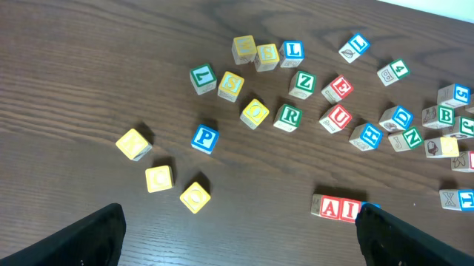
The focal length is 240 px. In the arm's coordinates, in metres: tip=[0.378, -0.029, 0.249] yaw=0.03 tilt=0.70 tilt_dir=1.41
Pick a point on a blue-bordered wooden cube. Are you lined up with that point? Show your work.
Blue-bordered wooden cube: pixel (206, 136)
Going straight down, the gripper lands at: (209, 197)
Offset right in the picture ≈ -0.008 m
Offset up in the picture ≈ 0.080 m
Picture right, in the arm's axes = (cos(yaw), sin(yaw)) = (cos(0.03), sin(0.03)) = (1.000, 0.030)
Picture up, in the arm's axes = (-sin(yaw), cos(yaw)) = (-0.030, 1.000)
Move = offset right · picture right + offset up · picture up = -0.008 · (1.000, 0.030) + 0.080 · (-0.030, 1.000) = (-0.010, 0.080) m
Target = tip + move = (0.378, -0.029) + (-0.010, 0.080) = (0.368, 0.051) m
Distance to move = √((-0.010)² + 0.080²) = 0.081 m
Lined up (within 0.02 m)? 0.081 ≥ 0.02, so no
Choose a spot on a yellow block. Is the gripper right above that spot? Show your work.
Yellow block: pixel (195, 198)
Going straight down, the gripper lands at: (209, 197)
Offset right in the picture ≈ -0.018 m
Offset up in the picture ≈ -0.001 m
Picture right, in the arm's axes = (cos(yaw), sin(yaw)) = (cos(0.03), sin(0.03)) = (1.000, 0.030)
Picture up, in the arm's axes = (-sin(yaw), cos(yaw)) = (-0.030, 1.000)
Move = offset right · picture right + offset up · picture up = -0.018 · (1.000, 0.030) + (-0.001) · (-0.030, 1.000) = (-0.018, -0.002) m
Target = tip + move = (0.378, -0.029) + (-0.018, -0.002) = (0.360, -0.031) m
Distance to move = √((-0.018)² + (-0.002)²) = 0.018 m
Lined up (within 0.02 m)? 0.018 < 0.02, so yes
